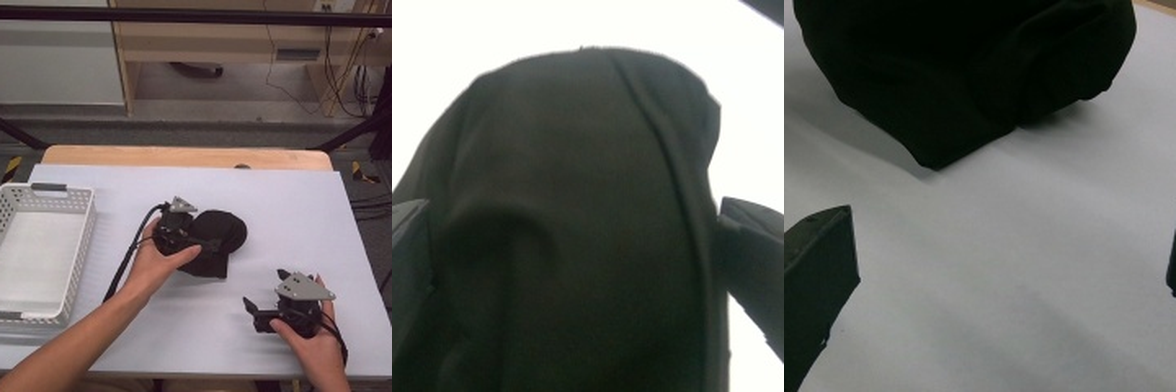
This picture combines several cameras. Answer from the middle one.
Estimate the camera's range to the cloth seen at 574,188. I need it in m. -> Roughly 0.090 m.
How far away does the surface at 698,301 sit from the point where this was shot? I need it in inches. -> Close to 3.5 in.
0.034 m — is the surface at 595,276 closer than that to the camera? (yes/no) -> no
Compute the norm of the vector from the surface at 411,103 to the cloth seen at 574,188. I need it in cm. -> 14.3 cm
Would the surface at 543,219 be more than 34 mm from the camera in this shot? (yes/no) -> yes
